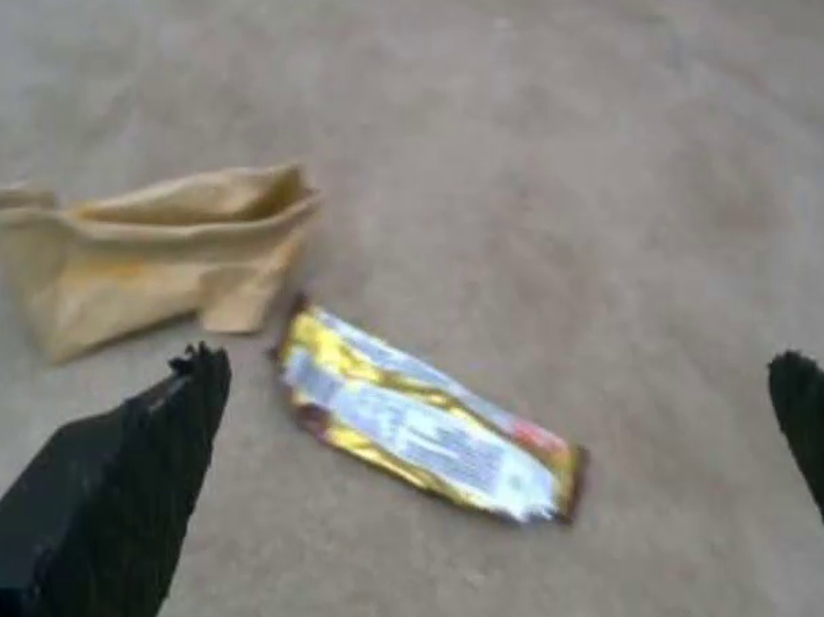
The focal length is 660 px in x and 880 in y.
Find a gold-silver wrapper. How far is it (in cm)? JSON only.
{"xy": [430, 421], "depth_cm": 40.9}
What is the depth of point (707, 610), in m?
0.387
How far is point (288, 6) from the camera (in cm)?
65.6
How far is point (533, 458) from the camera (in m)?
0.408
